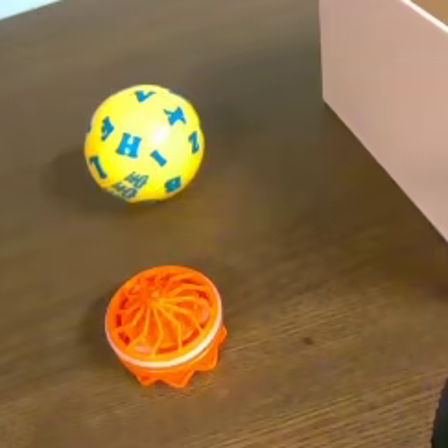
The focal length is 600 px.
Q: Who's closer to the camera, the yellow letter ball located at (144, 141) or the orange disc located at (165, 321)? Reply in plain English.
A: The orange disc is nearer the lens.
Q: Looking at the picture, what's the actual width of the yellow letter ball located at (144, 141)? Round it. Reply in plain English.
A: Somewhere near 6cm.
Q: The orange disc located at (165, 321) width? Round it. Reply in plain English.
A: The orange disc located at (165, 321): about 5cm.
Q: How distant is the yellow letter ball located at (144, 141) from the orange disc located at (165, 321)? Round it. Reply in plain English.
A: Roughly 10cm.
